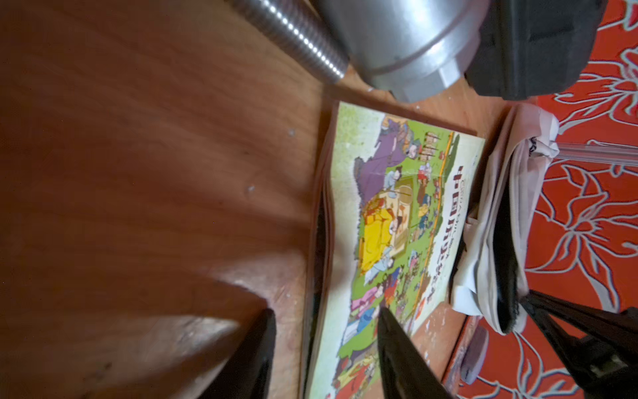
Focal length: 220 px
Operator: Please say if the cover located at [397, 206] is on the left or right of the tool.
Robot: right
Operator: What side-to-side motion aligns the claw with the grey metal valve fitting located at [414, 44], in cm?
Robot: 2.7 to the right
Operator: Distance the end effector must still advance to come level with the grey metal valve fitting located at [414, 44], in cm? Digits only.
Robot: 1.6
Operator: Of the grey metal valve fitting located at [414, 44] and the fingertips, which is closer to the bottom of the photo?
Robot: the fingertips
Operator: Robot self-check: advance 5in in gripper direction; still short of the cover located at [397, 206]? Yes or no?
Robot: no
